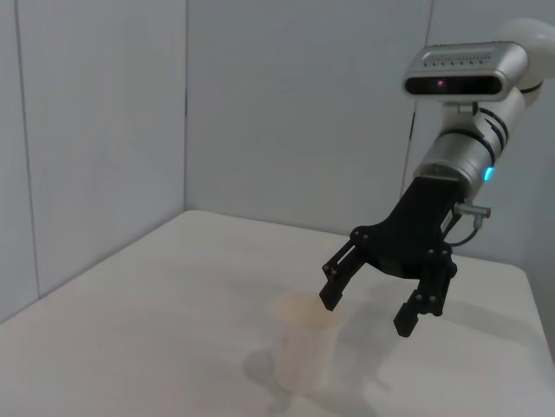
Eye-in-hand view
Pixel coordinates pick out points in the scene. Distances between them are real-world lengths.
Euclidean distance the point at x=306, y=384 to the point at x=317, y=385: 0.5 inches.
shallower of the point at x=317, y=385 and the point at x=200, y=241: The point at x=317, y=385.
viewer distance to the point at x=365, y=196: 35.5 inches.
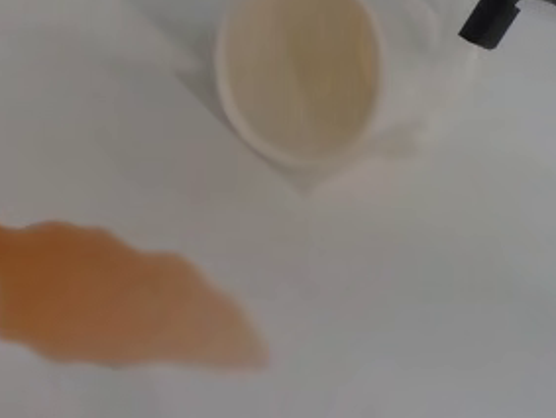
Euclidean distance the point at x=533, y=132 to the point at x=95, y=48: 7.3 inches.
shallower of the point at x=95, y=48 and the point at x=411, y=332: The point at x=411, y=332.
viewer distance to the point at x=55, y=138: 15.6 inches.
